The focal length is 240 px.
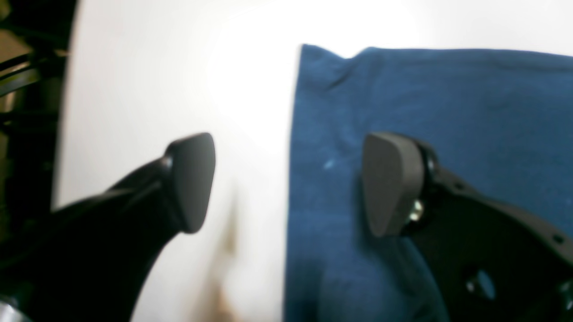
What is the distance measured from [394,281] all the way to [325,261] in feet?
0.150

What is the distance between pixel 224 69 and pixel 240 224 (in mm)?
125

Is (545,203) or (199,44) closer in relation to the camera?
(545,203)

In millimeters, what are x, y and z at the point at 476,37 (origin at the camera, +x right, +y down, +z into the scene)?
(123, -84, 159)

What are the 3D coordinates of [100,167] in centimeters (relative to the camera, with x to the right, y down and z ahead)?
(-16.9, 0.3, 21.4)

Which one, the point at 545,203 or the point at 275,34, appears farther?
the point at 275,34

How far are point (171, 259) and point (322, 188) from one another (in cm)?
13.1

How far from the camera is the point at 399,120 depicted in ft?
0.546

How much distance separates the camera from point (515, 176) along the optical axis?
0.472 ft

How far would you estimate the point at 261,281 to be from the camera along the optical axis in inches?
6.91

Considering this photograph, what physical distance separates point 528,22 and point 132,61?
0.304 m

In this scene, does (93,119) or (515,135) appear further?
(93,119)

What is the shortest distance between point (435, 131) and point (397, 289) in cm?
10.6

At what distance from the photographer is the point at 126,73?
0.220 meters

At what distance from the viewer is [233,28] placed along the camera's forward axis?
0.655 ft

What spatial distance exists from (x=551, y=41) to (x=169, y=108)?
27.4 centimetres

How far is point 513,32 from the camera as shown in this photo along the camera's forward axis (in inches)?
6.07

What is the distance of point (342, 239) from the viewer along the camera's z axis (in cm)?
16.8

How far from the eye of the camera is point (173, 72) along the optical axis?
209 mm

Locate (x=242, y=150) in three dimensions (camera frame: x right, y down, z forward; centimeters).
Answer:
(-3.7, -1.0, 18.8)

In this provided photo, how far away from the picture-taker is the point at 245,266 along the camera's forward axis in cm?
17.9
